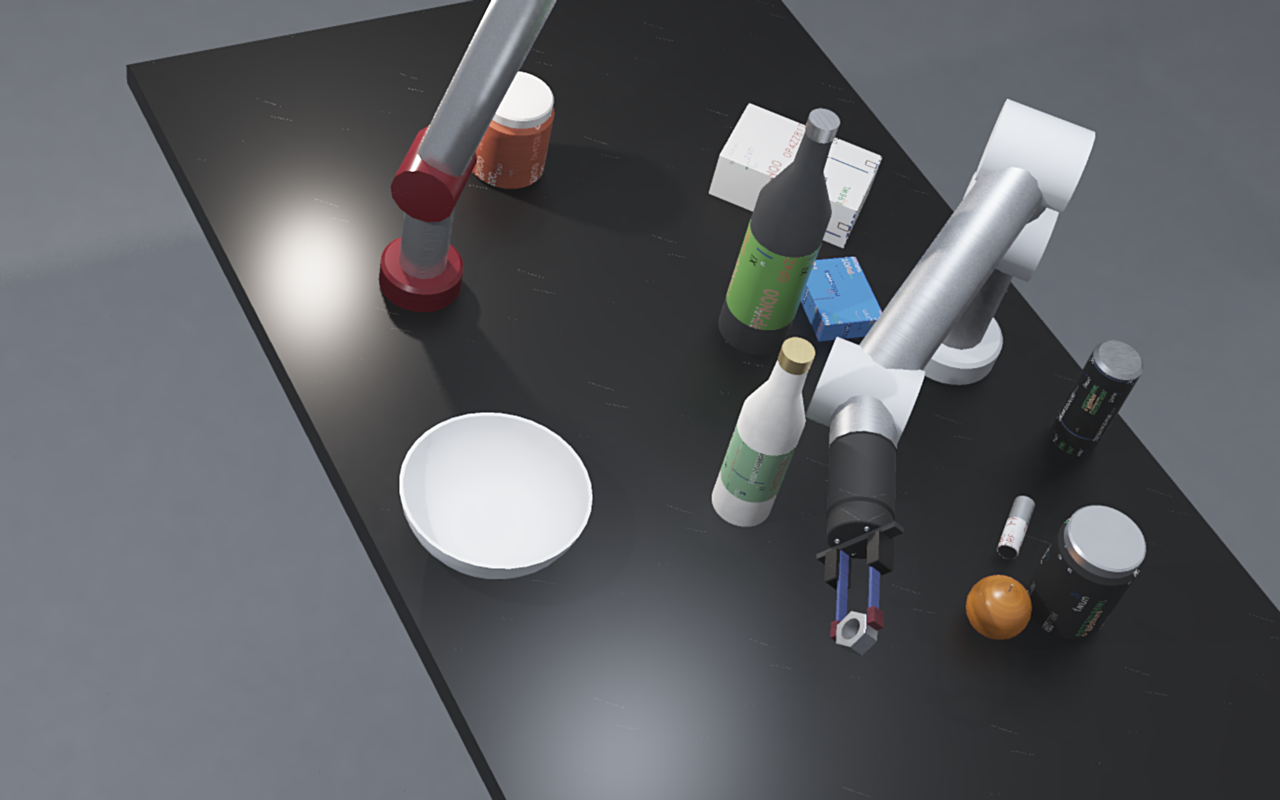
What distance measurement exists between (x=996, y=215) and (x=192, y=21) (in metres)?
2.03

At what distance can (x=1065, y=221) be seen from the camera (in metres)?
3.44

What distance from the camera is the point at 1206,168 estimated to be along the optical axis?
361.4 centimetres

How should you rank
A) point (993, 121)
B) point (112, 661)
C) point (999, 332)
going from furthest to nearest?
point (993, 121)
point (112, 661)
point (999, 332)

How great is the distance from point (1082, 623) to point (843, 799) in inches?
12.19

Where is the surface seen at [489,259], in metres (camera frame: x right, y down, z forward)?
(-0.162, -0.151, 1.969)

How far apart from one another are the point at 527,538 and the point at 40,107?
1.79 meters

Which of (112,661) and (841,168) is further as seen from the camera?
(112,661)

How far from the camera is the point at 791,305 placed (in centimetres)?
190.3

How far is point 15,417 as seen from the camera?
2719 millimetres

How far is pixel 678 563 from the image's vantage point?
1.76 meters

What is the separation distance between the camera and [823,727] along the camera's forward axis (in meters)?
1.67

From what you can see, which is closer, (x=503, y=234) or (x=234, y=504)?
(x=503, y=234)

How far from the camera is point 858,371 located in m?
1.74

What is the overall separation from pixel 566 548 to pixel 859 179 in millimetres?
640

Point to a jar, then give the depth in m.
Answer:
(517, 136), 1.977 m

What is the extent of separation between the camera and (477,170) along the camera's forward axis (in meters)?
2.03

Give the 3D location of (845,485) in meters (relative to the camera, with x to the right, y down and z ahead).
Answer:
(0.188, 0.078, 1.674)
